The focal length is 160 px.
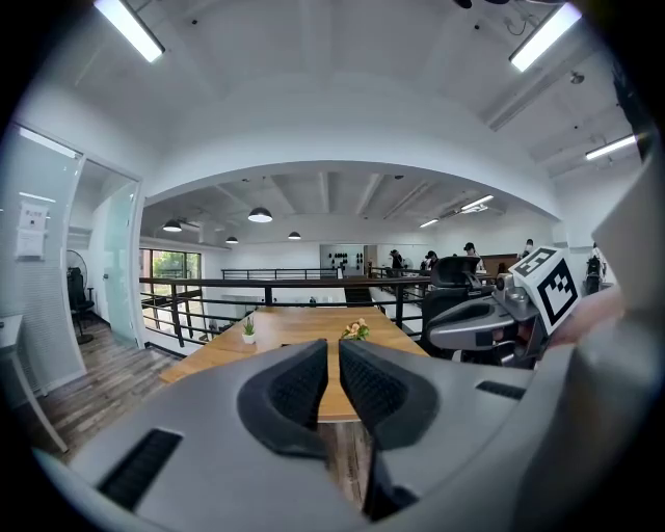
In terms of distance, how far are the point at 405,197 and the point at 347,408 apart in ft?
18.124

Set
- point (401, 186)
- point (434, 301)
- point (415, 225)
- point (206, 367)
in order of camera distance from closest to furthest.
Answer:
1. point (206, 367)
2. point (434, 301)
3. point (401, 186)
4. point (415, 225)

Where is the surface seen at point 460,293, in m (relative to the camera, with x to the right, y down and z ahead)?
(0.611, 0.144, 0.621)

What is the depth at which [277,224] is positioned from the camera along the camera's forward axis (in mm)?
6099

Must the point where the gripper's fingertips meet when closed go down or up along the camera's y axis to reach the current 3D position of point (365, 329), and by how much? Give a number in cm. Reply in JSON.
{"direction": "down", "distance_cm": 21.3}

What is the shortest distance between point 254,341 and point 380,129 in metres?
2.192

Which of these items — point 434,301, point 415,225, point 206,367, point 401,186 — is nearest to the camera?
point 206,367

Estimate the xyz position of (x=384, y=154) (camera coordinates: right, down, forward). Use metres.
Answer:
(0.531, -1.121, 1.369)

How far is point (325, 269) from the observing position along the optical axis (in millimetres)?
6205

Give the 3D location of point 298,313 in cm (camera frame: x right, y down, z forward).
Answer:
(-25.8, 37.4, 113.0)

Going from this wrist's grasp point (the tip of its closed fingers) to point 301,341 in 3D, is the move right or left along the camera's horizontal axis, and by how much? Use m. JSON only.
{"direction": "left", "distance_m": 0.158}

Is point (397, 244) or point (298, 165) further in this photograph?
point (397, 244)

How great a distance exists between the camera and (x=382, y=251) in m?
6.112

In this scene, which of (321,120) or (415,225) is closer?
(321,120)

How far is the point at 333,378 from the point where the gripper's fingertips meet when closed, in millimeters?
461

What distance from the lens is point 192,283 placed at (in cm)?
136.2

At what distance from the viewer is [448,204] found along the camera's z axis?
181.01 inches

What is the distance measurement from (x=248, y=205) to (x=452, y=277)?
5946 mm

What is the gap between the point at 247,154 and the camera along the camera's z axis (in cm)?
135.1

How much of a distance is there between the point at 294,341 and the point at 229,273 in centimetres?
683.7

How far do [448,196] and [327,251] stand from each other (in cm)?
478.2

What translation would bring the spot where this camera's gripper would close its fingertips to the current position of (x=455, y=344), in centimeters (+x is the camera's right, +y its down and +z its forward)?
(12.6, 3.5, 2.4)

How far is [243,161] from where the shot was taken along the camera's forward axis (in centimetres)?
134.6

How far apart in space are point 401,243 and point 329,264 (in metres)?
3.079

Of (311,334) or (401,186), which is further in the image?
(401,186)

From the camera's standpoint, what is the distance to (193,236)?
4056 millimetres

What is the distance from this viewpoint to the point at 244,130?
137.3 cm
